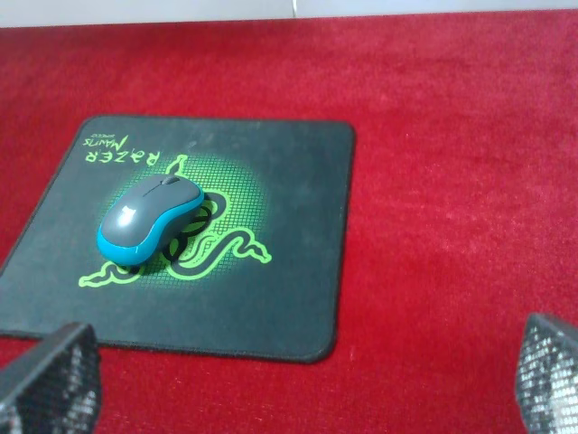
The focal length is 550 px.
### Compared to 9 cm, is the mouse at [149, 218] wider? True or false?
false

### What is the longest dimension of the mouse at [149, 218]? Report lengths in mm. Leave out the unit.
86

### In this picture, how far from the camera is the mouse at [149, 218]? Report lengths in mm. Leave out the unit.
408

